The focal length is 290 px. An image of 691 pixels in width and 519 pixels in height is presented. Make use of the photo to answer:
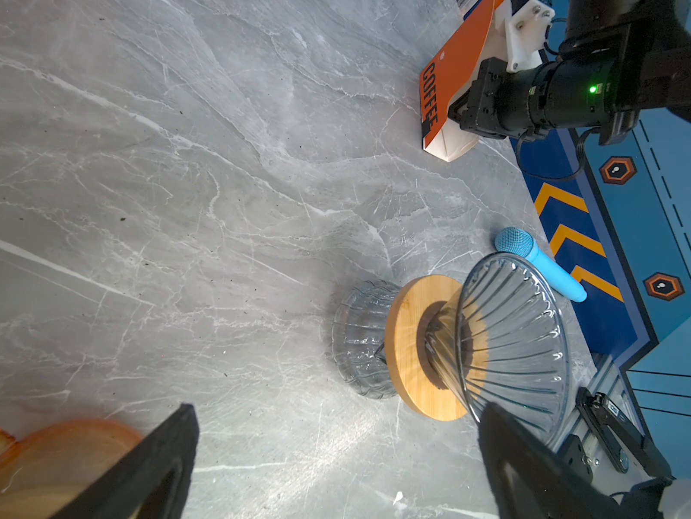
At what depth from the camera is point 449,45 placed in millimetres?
385

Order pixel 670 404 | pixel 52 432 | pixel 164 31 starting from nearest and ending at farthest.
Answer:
pixel 52 432
pixel 164 31
pixel 670 404

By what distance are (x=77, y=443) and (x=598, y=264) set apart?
75.5 cm

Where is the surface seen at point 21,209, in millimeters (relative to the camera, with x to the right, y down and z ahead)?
(-225, -32, 197)

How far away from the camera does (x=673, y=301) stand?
49.3cm

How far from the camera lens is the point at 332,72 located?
359 millimetres

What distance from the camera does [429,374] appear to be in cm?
21.3

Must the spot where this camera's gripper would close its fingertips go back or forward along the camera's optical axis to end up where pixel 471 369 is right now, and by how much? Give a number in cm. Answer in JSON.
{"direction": "forward", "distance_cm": 14.0}

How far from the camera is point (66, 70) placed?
8.76 inches

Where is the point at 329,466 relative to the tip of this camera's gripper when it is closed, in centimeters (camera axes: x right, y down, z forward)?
(-1.3, 13.1, 17.8)

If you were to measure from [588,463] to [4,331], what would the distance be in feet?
2.370

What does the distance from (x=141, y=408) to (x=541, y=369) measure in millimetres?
288

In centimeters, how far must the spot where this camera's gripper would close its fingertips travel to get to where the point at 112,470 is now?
5.8

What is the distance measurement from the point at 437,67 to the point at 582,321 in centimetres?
55.5

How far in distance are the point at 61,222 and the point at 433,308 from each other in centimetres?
28.2

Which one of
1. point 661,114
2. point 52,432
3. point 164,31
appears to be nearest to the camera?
point 52,432

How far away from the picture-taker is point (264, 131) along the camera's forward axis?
0.980 ft

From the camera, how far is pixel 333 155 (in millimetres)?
338

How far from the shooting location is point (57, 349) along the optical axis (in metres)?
0.195

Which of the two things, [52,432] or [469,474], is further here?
[469,474]

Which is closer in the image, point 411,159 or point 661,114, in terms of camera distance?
point 411,159

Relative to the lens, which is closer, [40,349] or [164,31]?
[40,349]

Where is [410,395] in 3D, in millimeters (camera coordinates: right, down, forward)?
(45, 87, 203)

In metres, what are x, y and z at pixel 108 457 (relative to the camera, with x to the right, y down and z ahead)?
(-0.159, 0.124, 0.194)

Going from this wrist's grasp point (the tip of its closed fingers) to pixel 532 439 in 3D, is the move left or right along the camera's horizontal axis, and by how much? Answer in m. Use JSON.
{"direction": "right", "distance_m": 0.052}

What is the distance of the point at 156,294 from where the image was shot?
228 millimetres

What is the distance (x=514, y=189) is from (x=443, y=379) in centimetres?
44.3
